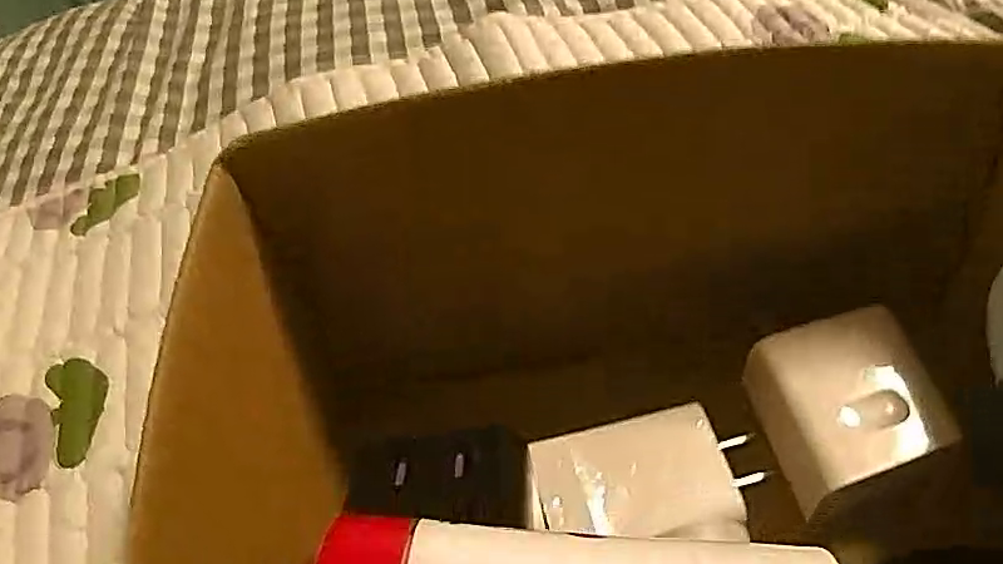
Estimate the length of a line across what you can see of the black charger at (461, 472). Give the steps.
True size ≈ 4.2 cm
Edges: (348, 464), (528, 478)
Size in pixels = √((528 − 348)² + (478 − 464)²) = 181 px
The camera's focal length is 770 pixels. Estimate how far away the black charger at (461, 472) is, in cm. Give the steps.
Distance = focal length × true size / size in pixels = 770 × 4.2 / 181 = 17.9 cm
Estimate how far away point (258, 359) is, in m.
0.176
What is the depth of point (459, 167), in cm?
18.2
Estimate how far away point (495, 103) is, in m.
0.169
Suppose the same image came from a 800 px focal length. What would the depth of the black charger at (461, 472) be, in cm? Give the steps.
Distance = focal length × true size / size in pixels = 800 × 4.2 / 181 = 18.6 cm
